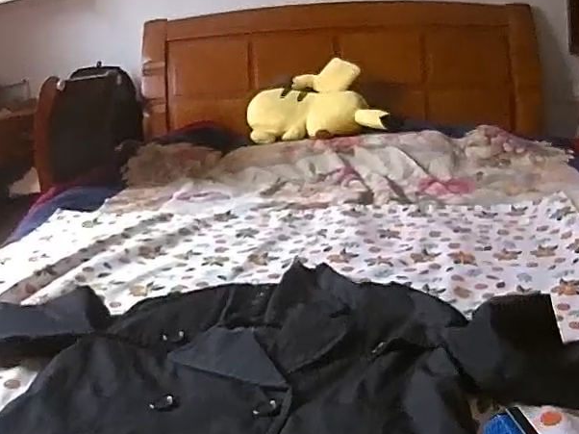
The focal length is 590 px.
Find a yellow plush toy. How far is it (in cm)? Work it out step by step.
Position in the image: (321, 102)
Edge pixels: (247, 111), (357, 94)
Span in pixels = √((357 - 247)² + (111 - 94)²) = 111 px
True span ≈ 37.7 cm
Depth = focal length · true span / span in pixels = 590 · 37.7 / 111 = 200.4 cm
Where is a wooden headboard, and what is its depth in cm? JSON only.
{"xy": [455, 63], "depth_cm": 199.3}
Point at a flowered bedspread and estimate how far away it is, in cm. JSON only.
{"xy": [161, 237], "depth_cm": 114.2}
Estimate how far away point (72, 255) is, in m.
1.031
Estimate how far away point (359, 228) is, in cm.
112.9
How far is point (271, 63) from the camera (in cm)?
212.3
